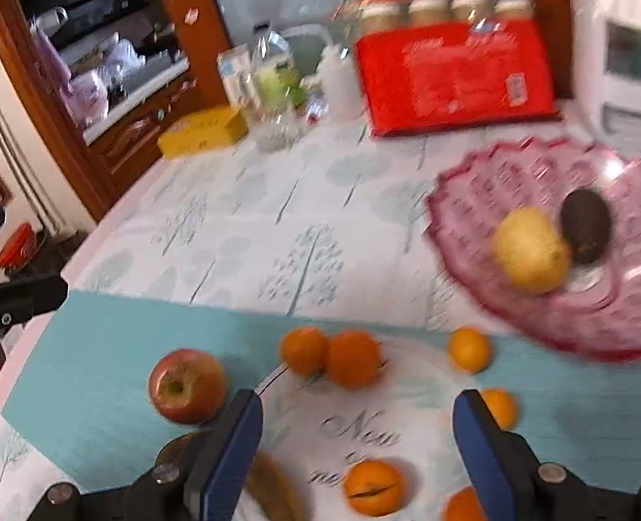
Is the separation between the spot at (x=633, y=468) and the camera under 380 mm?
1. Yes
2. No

1.

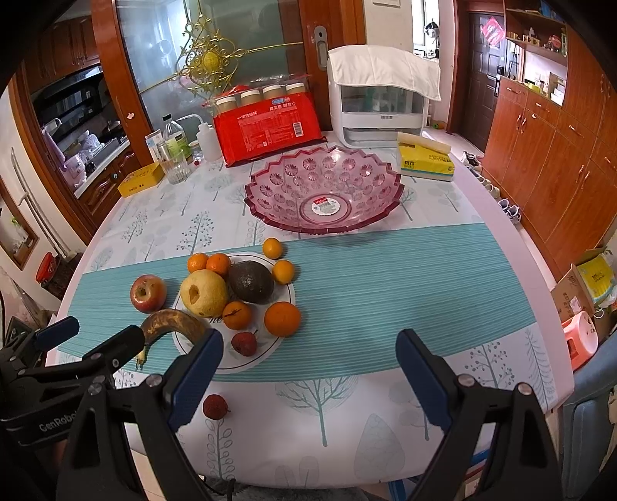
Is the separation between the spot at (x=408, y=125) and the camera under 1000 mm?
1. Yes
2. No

1.

